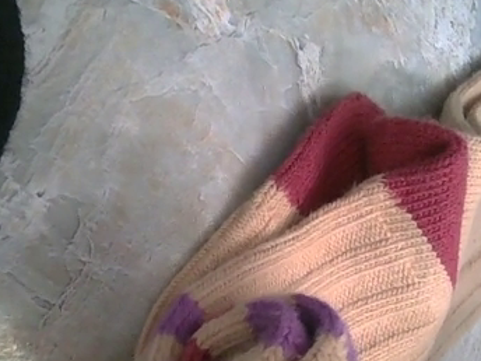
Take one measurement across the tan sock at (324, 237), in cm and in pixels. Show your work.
Physical size ≈ 5.1 cm
Opposite edges: (240, 209), (455, 280)
Size in pixels = √((455 - 240)² + (280 - 209)²) = 226 px
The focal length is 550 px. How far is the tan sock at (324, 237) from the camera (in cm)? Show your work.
Depth = focal length · physical size / size in pixels = 550 · 5.1 / 226 = 12.4 cm
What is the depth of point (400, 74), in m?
0.151
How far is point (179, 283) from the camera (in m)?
0.109
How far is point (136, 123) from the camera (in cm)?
10.0
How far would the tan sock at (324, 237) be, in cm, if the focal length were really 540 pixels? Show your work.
Depth = focal length · physical size / size in pixels = 540 · 5.1 / 226 = 12.2 cm
